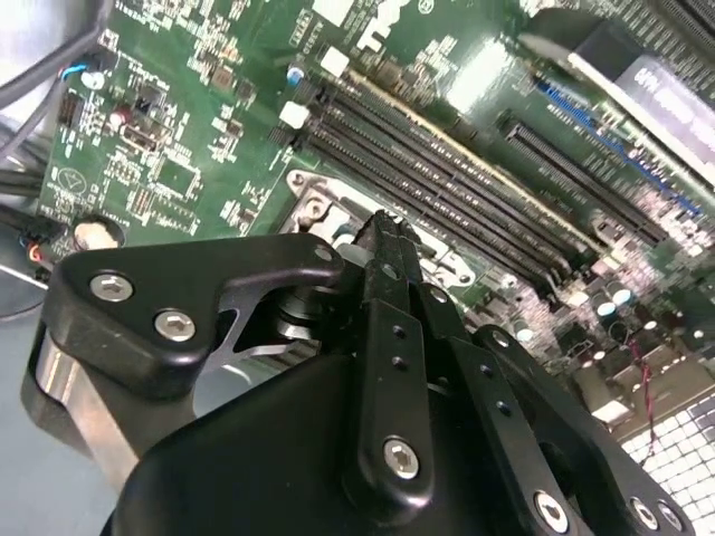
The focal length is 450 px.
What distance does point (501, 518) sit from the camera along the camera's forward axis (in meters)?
0.06

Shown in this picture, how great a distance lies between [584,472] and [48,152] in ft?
0.79

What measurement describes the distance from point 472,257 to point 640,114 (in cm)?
11.4

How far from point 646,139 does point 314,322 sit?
0.306 ft

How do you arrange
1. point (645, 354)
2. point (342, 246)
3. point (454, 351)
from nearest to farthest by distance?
point (454, 351), point (342, 246), point (645, 354)

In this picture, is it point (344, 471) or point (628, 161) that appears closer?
point (344, 471)

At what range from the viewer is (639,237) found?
0.19 metres

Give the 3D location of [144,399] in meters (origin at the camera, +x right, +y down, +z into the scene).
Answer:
(-0.033, 0.021, 0.068)

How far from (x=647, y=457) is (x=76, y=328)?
252mm

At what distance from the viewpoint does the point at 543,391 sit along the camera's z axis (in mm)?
103

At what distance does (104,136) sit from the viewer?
18.6 cm

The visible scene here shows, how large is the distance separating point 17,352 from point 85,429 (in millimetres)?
167

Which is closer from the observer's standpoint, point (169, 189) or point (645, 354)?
point (169, 189)

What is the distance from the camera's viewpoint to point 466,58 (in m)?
0.16

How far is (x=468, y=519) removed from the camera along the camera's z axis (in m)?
0.07

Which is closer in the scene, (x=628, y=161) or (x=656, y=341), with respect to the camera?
(x=628, y=161)

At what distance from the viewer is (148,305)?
71 mm

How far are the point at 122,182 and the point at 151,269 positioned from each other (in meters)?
0.14

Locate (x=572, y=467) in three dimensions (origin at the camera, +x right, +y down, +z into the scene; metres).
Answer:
(0.045, 0.041, 0.090)

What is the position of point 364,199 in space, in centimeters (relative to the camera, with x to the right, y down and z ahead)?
(0.4, -2.9, 19.5)

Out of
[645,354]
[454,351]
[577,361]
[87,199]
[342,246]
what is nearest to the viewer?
[454,351]

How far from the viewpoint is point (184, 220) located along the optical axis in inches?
8.15

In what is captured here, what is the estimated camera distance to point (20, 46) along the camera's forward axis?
17.8 cm
